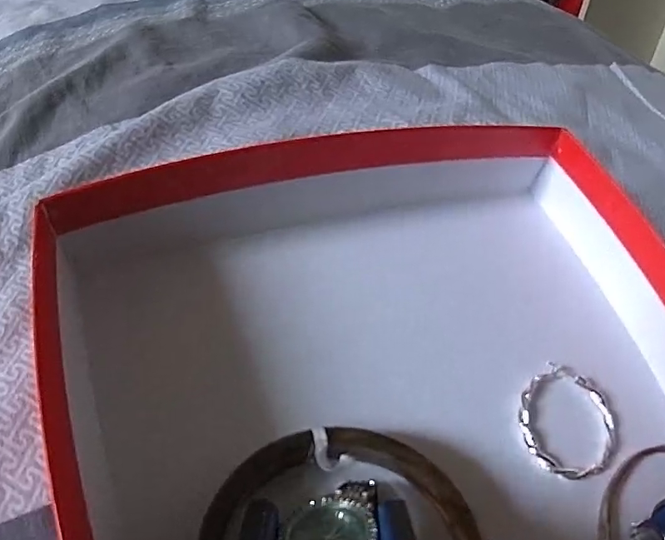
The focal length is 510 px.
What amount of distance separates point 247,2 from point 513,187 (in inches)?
11.68

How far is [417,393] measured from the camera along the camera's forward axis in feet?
0.491

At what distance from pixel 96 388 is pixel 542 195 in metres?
0.197

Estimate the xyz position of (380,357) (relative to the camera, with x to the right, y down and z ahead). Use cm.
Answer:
(1.5, 2.7, 15.7)

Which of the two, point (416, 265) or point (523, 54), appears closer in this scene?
point (416, 265)

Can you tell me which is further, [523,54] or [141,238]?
[523,54]

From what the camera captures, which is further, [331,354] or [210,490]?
[331,354]

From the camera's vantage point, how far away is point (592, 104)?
0.317m

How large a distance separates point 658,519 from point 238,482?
0.439ft

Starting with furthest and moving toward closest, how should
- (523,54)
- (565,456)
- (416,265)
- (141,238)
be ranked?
(523,54)
(416,265)
(141,238)
(565,456)

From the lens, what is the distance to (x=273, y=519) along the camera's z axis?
0.335 feet

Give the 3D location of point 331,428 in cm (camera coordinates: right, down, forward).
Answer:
(0.0, 4.2, 13.0)

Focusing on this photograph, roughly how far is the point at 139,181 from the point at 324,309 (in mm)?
72

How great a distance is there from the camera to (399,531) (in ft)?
0.314

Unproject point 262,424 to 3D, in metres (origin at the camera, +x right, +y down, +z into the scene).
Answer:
(-0.020, 0.043, 0.136)

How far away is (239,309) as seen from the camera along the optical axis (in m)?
0.162

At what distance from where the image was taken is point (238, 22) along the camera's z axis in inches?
13.81

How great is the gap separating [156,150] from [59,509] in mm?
168

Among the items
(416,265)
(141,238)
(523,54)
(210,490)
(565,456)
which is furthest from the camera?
(523,54)

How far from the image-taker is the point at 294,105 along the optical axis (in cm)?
24.8

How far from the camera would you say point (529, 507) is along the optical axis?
0.129 metres

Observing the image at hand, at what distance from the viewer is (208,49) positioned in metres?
0.309

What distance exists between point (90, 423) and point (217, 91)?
0.579 ft
